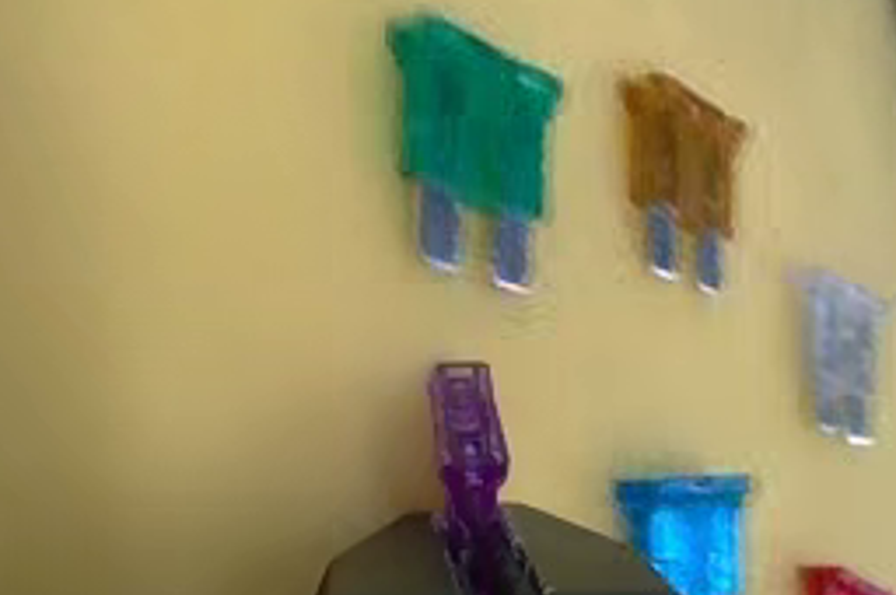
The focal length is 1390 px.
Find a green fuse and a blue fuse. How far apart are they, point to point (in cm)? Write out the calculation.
Green fuse: at (477, 103), depth ≈ 11.9 cm
Blue fuse: at (687, 519), depth ≈ 13.3 cm
Difference in the image plane ≈ 4.3 cm
Depth difference = 13.3 - 11.9 = 1.4 cm
Straight-line distance = √(difference in the image plane² + depth difference²) = √(4.3² + 1.4²) = 4.5 cm
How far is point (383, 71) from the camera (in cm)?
11.4
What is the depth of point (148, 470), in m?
0.090
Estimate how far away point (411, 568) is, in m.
0.086
